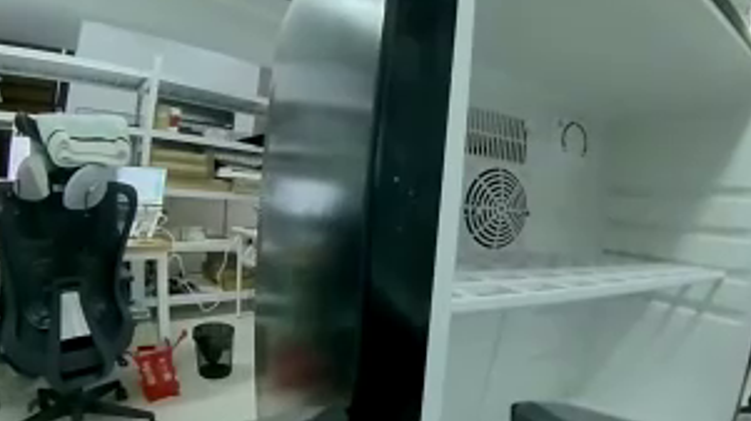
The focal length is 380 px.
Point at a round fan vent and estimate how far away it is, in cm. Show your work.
Location: (497, 200)
Edges: (496, 168), (496, 247)
Apparent size = 247 - 168 = 79 px
Real size ≈ 8.0 cm
Distance = focal length × real size / apparent size = 380 × 8.0 / 79 = 38.5 cm
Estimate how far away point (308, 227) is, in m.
0.13
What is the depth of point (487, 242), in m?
0.37
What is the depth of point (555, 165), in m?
0.42
